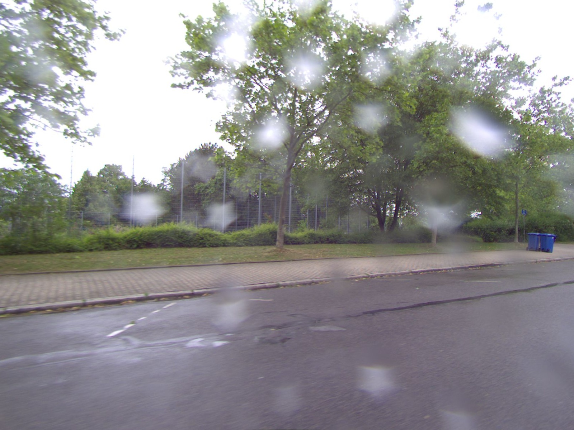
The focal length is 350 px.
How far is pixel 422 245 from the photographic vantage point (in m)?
19.3

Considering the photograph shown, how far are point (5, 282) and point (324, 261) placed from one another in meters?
8.72

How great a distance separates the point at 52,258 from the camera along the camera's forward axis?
10.2m

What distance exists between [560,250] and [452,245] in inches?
266

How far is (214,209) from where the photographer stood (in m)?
45.7

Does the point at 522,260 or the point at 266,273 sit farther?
the point at 522,260

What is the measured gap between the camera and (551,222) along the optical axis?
31700 millimetres

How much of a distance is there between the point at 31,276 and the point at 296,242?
36.7 feet

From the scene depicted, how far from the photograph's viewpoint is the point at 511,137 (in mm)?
16126

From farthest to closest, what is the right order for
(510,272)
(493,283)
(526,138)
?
1. (526,138)
2. (510,272)
3. (493,283)

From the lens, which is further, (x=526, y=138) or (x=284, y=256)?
(x=526, y=138)

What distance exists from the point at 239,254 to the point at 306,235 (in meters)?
6.93

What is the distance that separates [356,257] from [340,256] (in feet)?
2.07

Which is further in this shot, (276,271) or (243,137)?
(243,137)

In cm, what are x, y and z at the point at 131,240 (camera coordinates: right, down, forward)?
(-626, 101, 1423)

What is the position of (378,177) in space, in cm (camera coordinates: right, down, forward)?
(505, -202, 1952)

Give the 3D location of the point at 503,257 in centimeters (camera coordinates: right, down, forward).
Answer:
(975, 184, 1578)

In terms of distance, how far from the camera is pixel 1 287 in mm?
7095

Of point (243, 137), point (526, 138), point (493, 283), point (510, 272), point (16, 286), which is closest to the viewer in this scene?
point (16, 286)

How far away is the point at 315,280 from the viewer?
31.4 ft

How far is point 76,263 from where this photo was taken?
31.9ft

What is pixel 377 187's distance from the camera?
22644 mm

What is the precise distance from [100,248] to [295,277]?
25.6 feet
